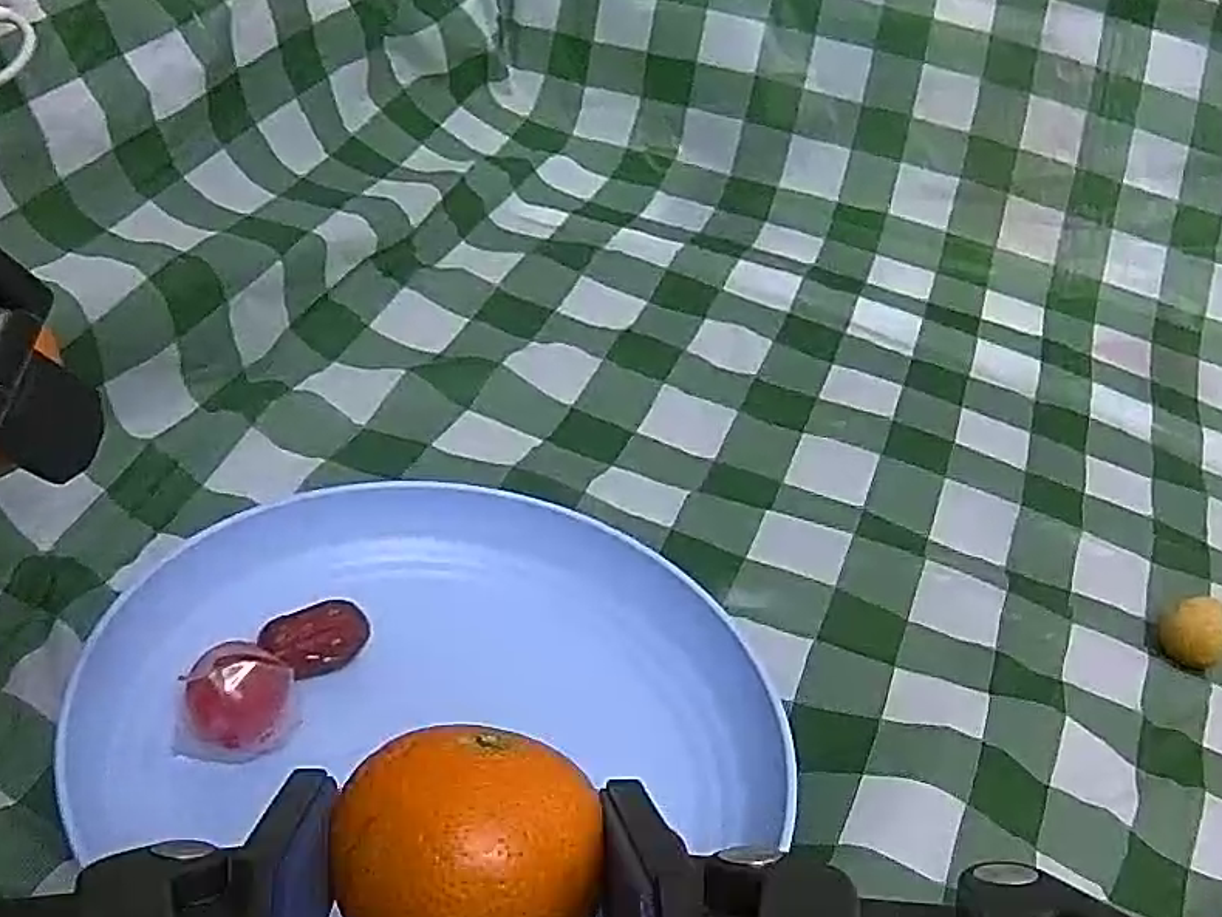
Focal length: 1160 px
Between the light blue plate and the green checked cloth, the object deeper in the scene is the green checked cloth.
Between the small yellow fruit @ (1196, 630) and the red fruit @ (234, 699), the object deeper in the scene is the small yellow fruit.
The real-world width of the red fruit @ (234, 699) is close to 3.0 centimetres.
